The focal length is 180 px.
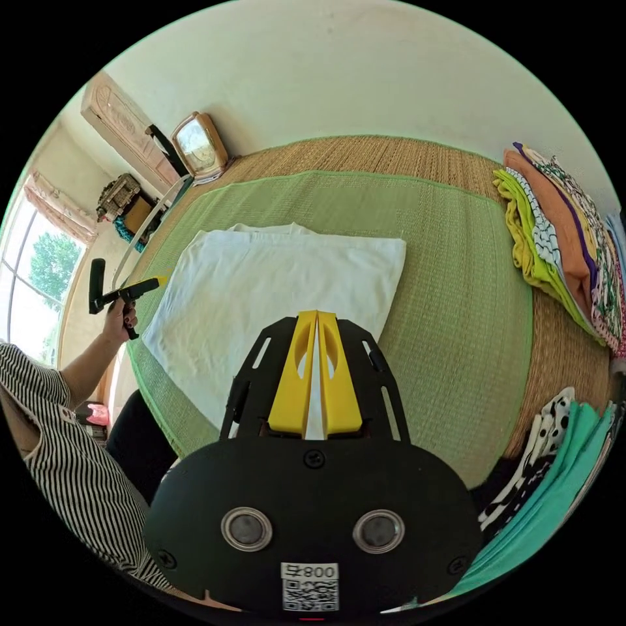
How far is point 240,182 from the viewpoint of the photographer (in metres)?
0.569

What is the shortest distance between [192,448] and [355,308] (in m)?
0.445

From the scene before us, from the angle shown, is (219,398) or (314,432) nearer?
(314,432)

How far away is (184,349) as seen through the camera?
1.216 ft

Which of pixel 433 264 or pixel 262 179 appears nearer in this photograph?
pixel 433 264

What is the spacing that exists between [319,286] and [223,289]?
0.231m

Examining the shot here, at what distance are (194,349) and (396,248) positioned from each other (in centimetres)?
45.9

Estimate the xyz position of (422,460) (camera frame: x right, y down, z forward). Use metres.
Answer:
(0.035, 0.046, 0.042)

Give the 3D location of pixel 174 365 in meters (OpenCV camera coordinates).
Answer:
(-0.354, 0.117, 0.366)

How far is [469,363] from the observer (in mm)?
199

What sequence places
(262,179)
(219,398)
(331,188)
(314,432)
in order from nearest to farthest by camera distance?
(314,432) < (219,398) < (331,188) < (262,179)

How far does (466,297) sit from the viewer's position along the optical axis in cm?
22.6

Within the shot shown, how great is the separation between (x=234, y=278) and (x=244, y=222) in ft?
0.655

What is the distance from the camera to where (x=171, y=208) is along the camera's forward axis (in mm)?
847

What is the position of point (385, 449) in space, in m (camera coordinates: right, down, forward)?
(0.022, 0.041, 0.046)

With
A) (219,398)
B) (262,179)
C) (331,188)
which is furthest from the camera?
(262,179)

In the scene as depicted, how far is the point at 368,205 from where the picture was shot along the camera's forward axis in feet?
1.107

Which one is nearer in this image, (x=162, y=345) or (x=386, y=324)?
(x=386, y=324)

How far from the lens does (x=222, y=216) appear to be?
0.511 meters

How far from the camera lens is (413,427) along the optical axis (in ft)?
0.648

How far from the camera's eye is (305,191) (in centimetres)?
41.1

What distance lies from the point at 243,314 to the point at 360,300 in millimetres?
219

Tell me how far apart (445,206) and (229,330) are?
0.522 metres
